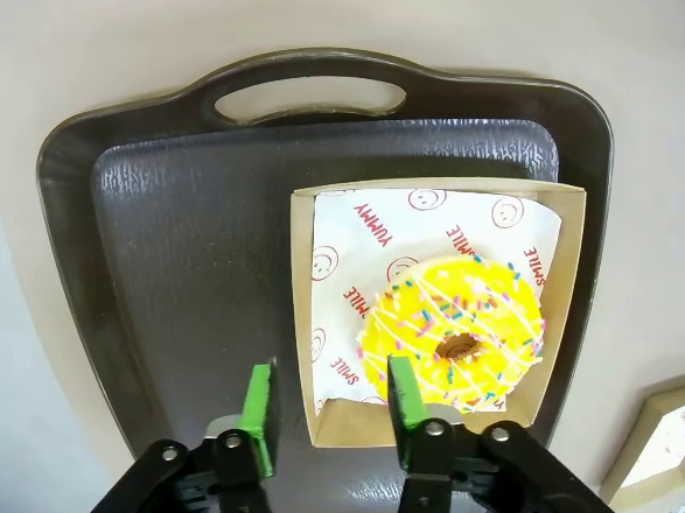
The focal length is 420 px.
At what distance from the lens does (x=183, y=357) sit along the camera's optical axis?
0.803 feet

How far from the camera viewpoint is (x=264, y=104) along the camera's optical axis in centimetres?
18.8

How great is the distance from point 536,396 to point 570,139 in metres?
0.142

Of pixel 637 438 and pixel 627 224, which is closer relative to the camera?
pixel 627 224

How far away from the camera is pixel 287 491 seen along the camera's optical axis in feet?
0.959

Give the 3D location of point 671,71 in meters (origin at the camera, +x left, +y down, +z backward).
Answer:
(-0.194, -0.107, -0.176)

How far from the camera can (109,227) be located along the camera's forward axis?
0.698ft

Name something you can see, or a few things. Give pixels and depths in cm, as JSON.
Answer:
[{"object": "paper-lined box", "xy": [307, 320], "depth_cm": 21.4}, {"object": "yellow donut", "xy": [454, 336], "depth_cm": 19.4}]

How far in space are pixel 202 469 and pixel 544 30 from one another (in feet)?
0.752

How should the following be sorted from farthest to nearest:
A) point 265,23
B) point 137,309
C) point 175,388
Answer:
point 175,388 > point 137,309 > point 265,23

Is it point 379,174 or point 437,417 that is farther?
point 379,174

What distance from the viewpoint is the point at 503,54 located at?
0.591 feet

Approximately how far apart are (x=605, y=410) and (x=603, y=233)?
0.172m

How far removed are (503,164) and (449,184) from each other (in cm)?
3.5

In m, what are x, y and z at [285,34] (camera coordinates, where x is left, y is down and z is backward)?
(0.026, -0.104, -0.179)

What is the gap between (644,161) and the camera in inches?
7.77

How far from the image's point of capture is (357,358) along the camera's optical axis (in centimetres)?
23.0

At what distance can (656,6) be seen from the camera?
6.37 inches
